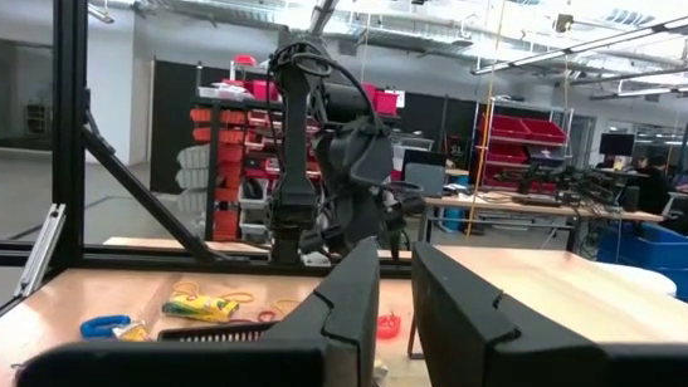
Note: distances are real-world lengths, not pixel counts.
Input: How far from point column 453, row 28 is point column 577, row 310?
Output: 4665 mm.
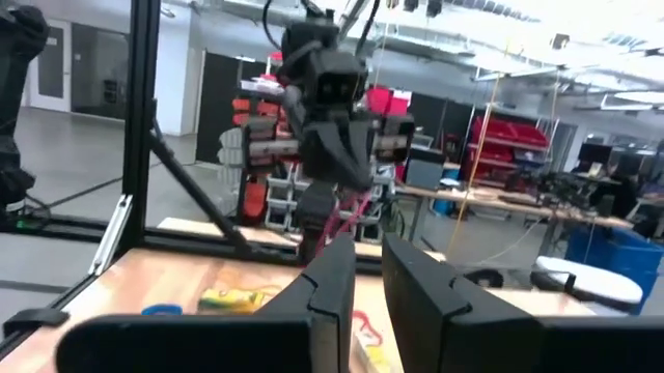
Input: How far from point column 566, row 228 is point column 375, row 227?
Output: 1698 mm.
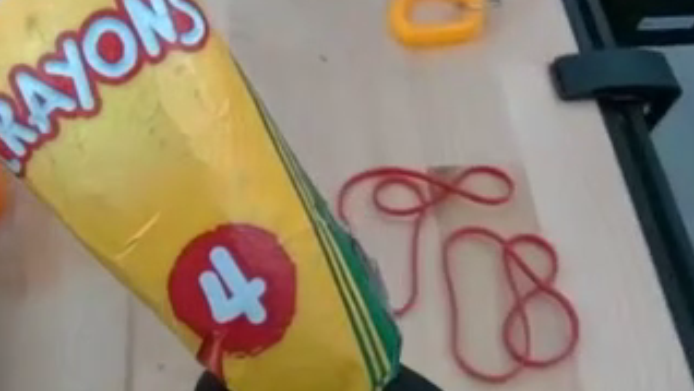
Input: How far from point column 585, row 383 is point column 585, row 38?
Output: 195 mm.
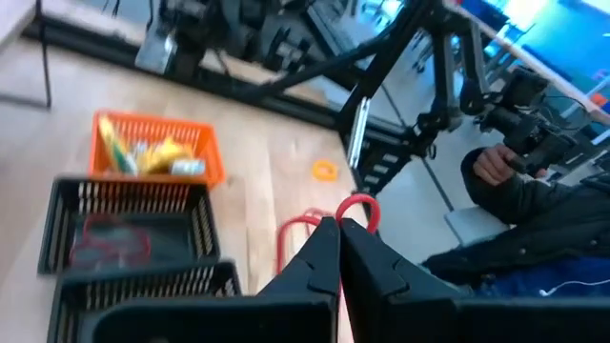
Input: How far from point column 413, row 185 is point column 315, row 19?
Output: 1787 mm.
